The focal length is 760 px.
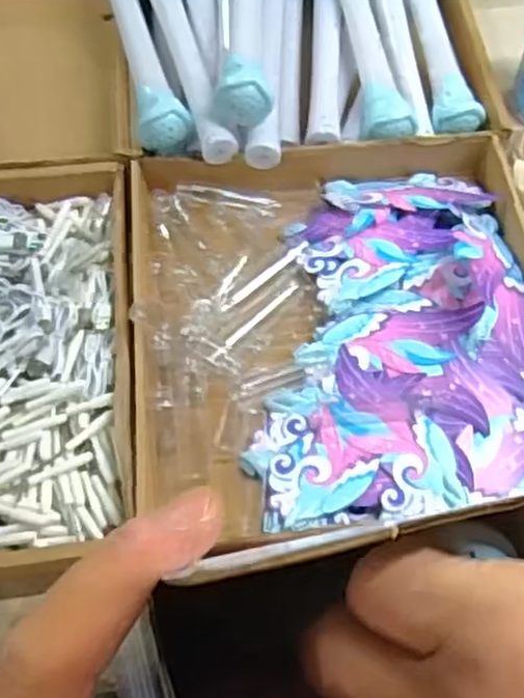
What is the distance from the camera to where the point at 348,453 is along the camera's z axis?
0.629 m

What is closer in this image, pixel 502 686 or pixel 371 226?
pixel 502 686

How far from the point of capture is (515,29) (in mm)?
923

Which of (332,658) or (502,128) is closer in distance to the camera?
(332,658)

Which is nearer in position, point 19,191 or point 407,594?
point 407,594

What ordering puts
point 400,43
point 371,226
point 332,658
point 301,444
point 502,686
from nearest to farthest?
point 502,686 < point 332,658 < point 301,444 < point 371,226 < point 400,43

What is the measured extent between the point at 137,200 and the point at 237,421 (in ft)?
0.783

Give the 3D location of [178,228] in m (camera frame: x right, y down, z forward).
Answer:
(-0.081, -0.118, 0.749)

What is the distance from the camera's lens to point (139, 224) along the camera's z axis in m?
0.715

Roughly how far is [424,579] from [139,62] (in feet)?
2.388

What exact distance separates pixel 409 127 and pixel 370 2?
164 millimetres

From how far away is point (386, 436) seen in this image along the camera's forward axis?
630mm

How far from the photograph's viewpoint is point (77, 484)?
0.621 m

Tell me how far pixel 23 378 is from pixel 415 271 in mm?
364

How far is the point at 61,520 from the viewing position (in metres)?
0.607

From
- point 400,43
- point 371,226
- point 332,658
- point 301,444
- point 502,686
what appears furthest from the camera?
point 400,43

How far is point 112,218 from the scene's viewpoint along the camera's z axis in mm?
716

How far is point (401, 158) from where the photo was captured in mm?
759

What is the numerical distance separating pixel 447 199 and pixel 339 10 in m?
0.258

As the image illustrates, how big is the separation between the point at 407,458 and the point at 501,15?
0.629 meters

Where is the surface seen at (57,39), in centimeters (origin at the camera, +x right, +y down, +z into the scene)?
(-23.5, -35.6, 88.3)

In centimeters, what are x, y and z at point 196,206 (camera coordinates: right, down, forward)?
(-6.4, -13.9, 74.8)

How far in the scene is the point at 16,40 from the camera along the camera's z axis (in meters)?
0.884
